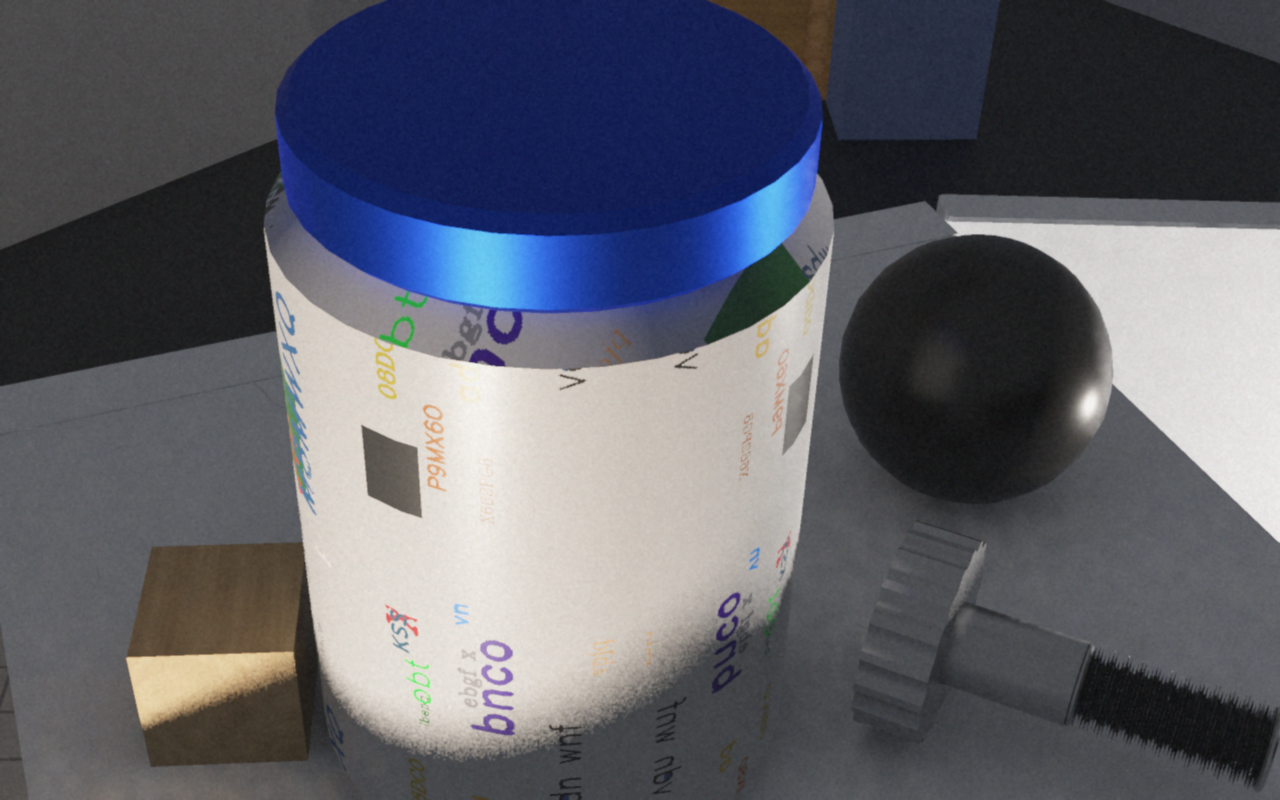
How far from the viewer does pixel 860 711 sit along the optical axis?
297 mm

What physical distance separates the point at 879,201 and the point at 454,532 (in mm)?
3042

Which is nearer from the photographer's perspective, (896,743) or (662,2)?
(662,2)

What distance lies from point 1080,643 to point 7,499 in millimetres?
221

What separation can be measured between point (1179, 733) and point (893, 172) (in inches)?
121.54

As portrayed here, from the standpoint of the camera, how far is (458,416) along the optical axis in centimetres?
22.3

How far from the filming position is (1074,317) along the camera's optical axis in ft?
1.09

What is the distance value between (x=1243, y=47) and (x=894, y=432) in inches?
148.77

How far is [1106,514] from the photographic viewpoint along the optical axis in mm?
363

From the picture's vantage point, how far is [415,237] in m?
0.21

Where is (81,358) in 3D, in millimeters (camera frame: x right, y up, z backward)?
(-911, 68, -2738)

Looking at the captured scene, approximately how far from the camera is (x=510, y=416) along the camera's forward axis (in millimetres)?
221

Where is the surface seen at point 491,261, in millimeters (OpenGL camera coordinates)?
(-19, 17, -211)

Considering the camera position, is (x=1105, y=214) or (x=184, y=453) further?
(x=1105, y=214)

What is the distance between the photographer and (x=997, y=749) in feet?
1.01

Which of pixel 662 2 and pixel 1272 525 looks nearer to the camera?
pixel 662 2

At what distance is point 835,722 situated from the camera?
0.31 metres

